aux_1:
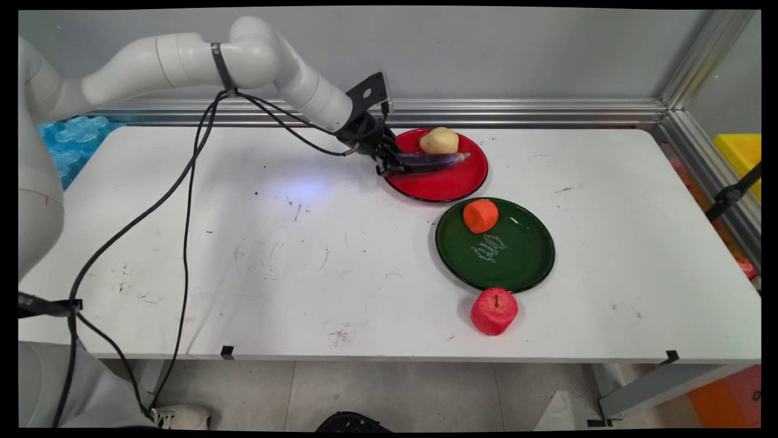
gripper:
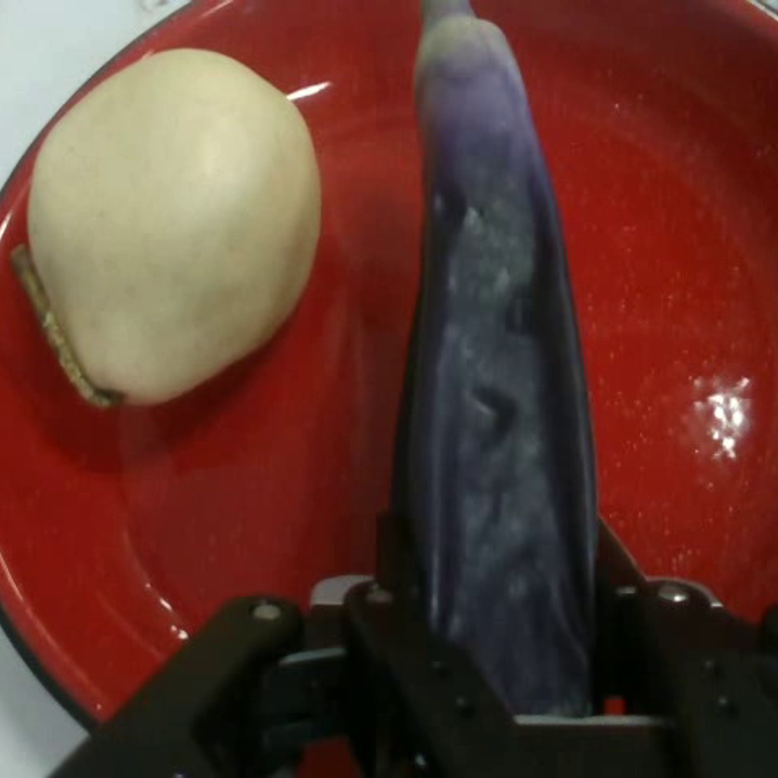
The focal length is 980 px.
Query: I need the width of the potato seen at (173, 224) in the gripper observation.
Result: 3.2in
